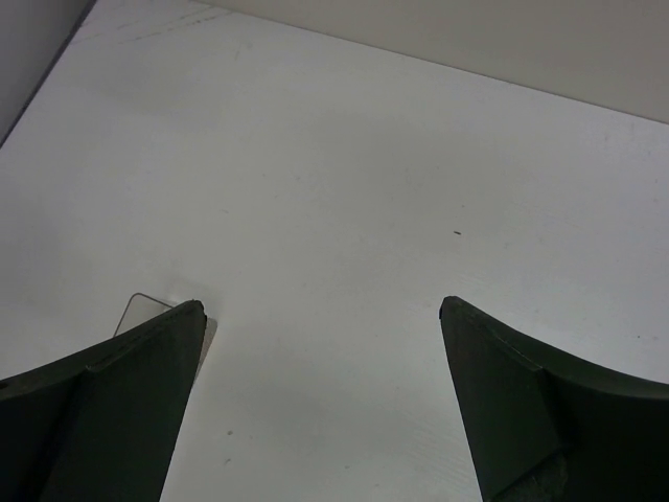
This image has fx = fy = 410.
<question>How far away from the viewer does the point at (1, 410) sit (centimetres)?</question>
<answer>Around 6.1 centimetres.</answer>
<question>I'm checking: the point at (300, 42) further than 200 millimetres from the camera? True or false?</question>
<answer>True.</answer>
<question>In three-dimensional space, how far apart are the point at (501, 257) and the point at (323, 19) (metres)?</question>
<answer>Around 0.371 metres.</answer>
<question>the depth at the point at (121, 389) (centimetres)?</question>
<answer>Around 9.3 centimetres.</answer>
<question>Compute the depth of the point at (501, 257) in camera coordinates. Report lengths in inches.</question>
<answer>Around 16.8 inches.</answer>
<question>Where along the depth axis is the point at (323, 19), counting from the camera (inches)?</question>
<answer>Around 20.7 inches.</answer>
